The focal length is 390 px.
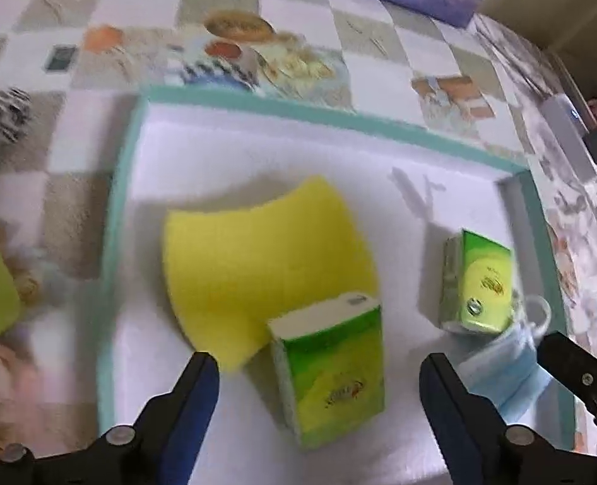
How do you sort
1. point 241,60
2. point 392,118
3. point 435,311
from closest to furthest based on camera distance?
point 435,311
point 241,60
point 392,118

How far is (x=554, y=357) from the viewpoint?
5.70 inches

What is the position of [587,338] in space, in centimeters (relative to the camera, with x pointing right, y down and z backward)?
(26.9, 8.7, -28.0)

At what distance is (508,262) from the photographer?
0.773ft

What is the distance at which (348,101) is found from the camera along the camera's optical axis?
270 mm

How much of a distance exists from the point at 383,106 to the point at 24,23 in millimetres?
294

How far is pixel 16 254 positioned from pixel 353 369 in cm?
17.8

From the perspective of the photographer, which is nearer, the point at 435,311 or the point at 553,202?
the point at 435,311

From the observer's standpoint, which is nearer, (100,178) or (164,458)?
(164,458)

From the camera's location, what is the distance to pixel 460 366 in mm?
196

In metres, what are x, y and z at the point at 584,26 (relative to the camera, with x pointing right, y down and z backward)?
(0.472, -0.374, -0.441)

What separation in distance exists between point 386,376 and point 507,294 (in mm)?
98

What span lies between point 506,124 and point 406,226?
0.203 m

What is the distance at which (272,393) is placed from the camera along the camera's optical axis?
0.182 meters

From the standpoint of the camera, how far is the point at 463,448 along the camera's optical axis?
2.90 inches

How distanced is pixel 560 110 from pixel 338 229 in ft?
1.221

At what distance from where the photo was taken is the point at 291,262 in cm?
17.5

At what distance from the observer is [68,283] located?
16.9 cm

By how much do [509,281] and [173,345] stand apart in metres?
0.209

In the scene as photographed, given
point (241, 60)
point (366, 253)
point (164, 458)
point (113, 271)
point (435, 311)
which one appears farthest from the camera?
point (241, 60)

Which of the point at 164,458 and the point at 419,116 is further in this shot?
the point at 419,116

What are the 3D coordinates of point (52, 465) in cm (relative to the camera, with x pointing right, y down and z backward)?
(-5.6, 4.9, -6.3)

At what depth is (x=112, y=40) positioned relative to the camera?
22.5cm
